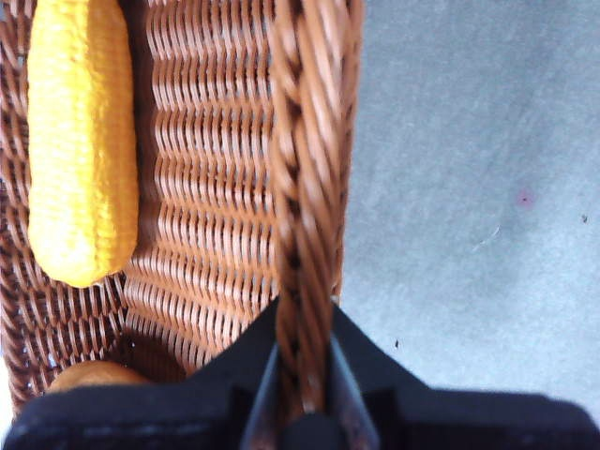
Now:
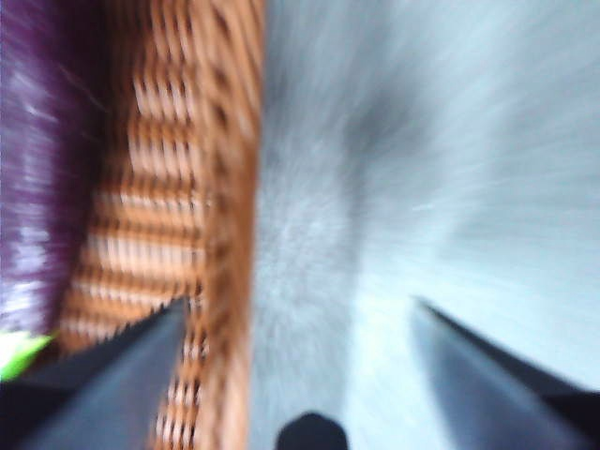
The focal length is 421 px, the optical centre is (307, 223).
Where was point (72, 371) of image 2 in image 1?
on the gripper
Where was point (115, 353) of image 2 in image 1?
on the gripper
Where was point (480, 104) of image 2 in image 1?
out of view
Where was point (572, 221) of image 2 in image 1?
out of view
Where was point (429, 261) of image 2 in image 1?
out of view
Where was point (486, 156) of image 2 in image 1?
out of view
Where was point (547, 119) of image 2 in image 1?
out of view
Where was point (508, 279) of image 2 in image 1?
out of view
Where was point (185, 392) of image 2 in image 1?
on the gripper
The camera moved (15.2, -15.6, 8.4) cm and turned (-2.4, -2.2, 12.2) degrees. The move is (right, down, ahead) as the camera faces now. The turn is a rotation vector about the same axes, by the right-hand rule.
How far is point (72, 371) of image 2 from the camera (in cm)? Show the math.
Same point in image 1: it moves with the camera, so can't triangulate
Depth by eye ≈ 6.6 cm
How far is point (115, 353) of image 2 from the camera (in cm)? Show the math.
Same point in image 1: it moves with the camera, so can't triangulate
Depth by eye ≈ 7.4 cm
